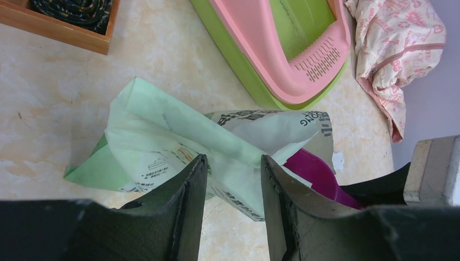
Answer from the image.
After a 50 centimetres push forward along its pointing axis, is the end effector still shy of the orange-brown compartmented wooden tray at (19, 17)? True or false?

false

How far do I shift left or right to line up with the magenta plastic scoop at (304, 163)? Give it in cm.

right: 6.7

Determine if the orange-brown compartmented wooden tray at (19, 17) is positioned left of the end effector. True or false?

true

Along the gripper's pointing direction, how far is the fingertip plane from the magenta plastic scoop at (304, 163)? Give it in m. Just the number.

0.038

